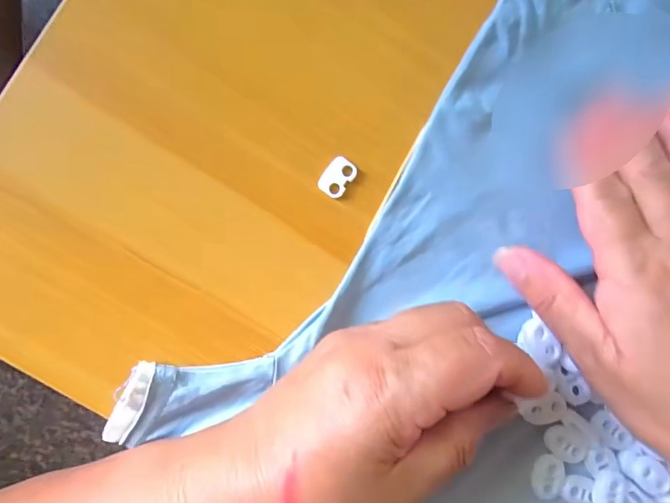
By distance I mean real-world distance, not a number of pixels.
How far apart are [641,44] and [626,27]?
11mm

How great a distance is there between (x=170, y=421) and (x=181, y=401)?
0.01 meters

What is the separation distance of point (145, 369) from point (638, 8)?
28.5 cm

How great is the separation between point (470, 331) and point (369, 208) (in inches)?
3.10

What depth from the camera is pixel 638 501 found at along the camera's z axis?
21.4cm

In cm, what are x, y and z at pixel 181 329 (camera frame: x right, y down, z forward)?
(-7.2, 3.7, 20.3)

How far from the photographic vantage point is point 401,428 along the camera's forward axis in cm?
13.6

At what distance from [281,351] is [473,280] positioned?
9.8 cm

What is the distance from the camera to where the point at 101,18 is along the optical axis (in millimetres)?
188

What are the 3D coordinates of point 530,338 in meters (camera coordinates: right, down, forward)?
(0.091, 0.040, 0.202)

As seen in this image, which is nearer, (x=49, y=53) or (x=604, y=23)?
(x=49, y=53)

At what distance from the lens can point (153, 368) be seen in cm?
19.3

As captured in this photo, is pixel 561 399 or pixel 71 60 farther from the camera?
pixel 561 399

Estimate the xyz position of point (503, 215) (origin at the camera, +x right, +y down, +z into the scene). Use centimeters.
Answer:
(8.2, -1.8, 21.2)

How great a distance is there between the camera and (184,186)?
0.664 feet

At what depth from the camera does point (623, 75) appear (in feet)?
0.71

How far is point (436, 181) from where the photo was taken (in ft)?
0.67

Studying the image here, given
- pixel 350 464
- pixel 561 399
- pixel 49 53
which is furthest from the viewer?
pixel 561 399

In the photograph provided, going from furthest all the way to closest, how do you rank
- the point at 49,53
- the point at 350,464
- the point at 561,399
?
the point at 561,399, the point at 49,53, the point at 350,464

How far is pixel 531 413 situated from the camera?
20.7cm

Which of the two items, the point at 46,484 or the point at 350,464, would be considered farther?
the point at 46,484

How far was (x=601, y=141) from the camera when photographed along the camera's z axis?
0.638 ft

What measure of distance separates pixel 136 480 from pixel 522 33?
0.25 m
